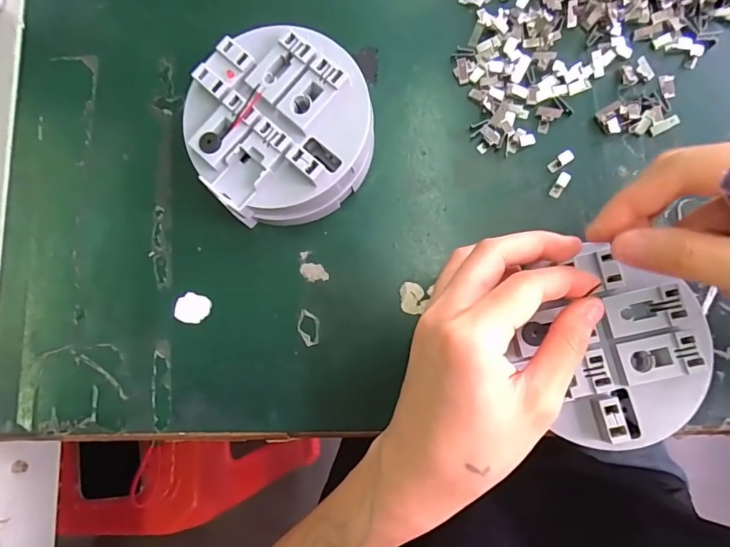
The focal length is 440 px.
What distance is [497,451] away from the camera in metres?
0.18

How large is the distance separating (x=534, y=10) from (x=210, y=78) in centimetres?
19.7

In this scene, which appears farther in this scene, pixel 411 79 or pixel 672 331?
pixel 411 79

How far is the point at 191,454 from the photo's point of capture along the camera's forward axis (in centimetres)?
53.3

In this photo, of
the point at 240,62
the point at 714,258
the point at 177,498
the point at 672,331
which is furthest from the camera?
the point at 177,498

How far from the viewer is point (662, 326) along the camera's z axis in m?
0.22

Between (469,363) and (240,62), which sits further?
(240,62)

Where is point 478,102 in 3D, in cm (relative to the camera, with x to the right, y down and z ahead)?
(6.8, -10.3, 26.6)

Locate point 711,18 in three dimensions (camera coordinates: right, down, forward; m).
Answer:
(0.204, -0.150, 0.261)

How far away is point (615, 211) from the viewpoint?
18.9 cm

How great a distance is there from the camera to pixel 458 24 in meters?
0.28

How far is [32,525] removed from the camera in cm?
28.9

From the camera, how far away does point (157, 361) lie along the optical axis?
260mm

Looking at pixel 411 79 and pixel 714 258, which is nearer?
pixel 714 258

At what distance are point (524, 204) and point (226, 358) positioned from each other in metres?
0.19

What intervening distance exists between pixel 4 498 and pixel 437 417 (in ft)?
0.90

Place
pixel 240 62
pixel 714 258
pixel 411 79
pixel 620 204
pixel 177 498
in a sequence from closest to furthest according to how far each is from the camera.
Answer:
pixel 714 258 → pixel 620 204 → pixel 240 62 → pixel 411 79 → pixel 177 498

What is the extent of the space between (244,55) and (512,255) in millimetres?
178

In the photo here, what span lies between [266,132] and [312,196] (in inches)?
1.63

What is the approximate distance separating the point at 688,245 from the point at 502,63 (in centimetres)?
15.4

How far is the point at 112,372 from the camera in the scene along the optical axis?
26.0 cm

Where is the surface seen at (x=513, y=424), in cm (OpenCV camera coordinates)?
(6.1, 6.2, 18.2)

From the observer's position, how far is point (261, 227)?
0.27 metres
